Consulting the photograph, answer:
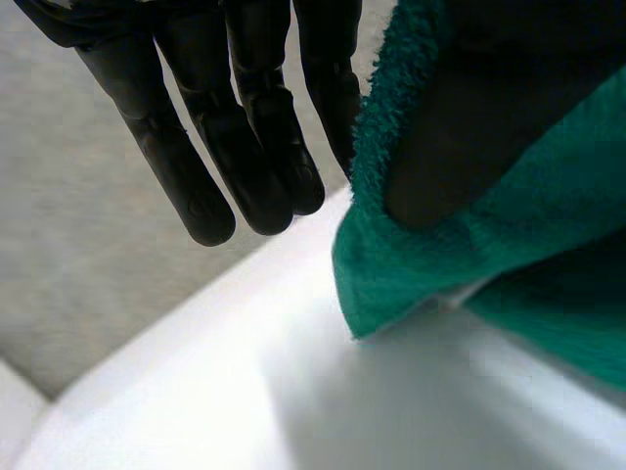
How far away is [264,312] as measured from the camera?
0.37 metres

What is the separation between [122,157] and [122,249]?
0.12 metres

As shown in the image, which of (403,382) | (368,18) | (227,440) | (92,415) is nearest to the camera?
(403,382)

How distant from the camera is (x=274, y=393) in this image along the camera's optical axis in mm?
263

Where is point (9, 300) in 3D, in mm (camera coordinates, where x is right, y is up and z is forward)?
(-388, -79, 484)

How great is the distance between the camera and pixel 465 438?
164 millimetres

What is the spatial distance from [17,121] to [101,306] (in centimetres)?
24.8

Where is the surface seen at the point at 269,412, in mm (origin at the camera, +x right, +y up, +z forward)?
(-29, -113, 248)

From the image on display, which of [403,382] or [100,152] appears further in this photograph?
[100,152]

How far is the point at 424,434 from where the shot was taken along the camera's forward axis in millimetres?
176

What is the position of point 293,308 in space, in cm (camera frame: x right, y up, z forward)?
(-1.8, -6.4, 34.6)

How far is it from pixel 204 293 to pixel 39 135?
0.28 m

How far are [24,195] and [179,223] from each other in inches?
7.23

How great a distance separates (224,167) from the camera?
13.2 cm

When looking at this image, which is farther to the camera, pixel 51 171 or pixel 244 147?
pixel 51 171

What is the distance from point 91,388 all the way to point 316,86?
19.27 inches

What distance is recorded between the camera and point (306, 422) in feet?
0.73

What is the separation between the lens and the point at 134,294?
0.53 metres

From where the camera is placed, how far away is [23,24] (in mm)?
437

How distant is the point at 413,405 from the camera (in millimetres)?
191

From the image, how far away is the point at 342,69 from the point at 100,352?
536 millimetres

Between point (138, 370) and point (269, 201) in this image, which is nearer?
point (269, 201)

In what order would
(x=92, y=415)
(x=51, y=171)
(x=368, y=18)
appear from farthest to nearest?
(x=368, y=18), (x=51, y=171), (x=92, y=415)
